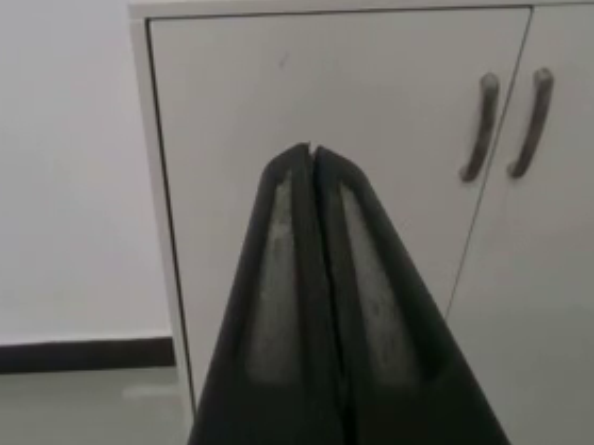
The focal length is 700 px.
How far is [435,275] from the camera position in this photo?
22.79 inches

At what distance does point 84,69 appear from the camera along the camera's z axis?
693 mm

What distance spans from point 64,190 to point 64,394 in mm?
354

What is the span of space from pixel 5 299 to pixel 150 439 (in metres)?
0.274

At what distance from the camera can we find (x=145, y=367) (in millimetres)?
1036

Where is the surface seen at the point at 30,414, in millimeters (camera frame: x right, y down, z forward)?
(-376, 269, 980)

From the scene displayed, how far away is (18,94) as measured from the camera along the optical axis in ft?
2.311

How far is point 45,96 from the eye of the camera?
71.0 centimetres

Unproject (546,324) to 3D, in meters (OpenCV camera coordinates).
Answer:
(0.219, 0.090, 0.640)

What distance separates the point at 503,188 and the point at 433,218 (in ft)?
0.176

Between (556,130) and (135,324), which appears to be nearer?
(556,130)

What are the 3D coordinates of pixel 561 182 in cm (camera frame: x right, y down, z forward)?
(18.8, -3.0, 51.6)

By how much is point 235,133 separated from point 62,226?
0.470m

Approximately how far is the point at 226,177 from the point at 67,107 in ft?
1.090

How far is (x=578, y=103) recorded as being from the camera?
46.6 cm

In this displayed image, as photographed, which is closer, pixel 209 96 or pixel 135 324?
pixel 209 96

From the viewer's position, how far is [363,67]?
1.388ft

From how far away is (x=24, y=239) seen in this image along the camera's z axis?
33.33 inches

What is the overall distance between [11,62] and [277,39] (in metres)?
0.393

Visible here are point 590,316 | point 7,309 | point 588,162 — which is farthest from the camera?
point 7,309

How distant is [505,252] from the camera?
56.4 centimetres

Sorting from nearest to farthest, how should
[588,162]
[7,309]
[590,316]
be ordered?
[588,162], [590,316], [7,309]

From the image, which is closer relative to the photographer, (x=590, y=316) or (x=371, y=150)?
(x=371, y=150)
